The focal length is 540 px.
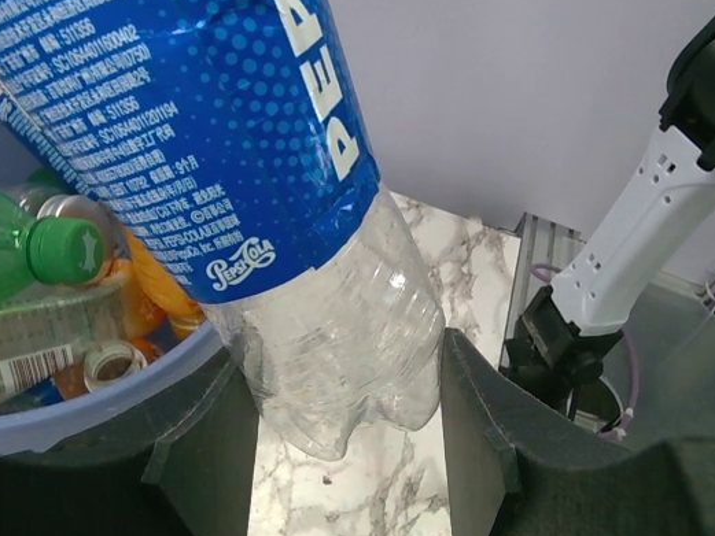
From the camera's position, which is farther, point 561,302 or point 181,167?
point 561,302

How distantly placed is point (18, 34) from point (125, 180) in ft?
0.077

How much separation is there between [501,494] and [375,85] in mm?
758

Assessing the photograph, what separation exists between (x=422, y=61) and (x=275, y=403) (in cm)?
68.0

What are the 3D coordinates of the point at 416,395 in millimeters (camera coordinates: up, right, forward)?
(-31, 14, 130)

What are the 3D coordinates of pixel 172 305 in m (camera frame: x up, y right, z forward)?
(-0.022, -0.107, 0.314)

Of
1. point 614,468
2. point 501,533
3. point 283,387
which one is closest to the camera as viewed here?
point 614,468

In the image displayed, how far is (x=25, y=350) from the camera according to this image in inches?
10.81

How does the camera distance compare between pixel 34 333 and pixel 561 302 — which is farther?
pixel 561 302

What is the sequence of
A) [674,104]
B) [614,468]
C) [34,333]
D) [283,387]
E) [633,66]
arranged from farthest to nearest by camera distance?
[633,66]
[674,104]
[34,333]
[283,387]
[614,468]

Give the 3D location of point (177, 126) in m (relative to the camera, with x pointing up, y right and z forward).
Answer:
(0.021, -0.027, 0.081)

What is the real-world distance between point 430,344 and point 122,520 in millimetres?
82

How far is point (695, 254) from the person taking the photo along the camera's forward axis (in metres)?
0.755

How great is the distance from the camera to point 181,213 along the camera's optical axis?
3.53 inches

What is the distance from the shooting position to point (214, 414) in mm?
95

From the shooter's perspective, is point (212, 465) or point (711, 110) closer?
point (212, 465)

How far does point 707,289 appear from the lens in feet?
2.541

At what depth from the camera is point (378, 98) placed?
77.8 cm

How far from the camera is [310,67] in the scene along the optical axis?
3.65 inches

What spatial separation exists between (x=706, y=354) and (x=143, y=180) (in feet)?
2.630

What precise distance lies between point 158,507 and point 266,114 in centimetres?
6.0

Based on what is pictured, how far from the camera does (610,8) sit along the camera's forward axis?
1.967 ft

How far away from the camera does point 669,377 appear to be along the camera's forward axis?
65.8cm
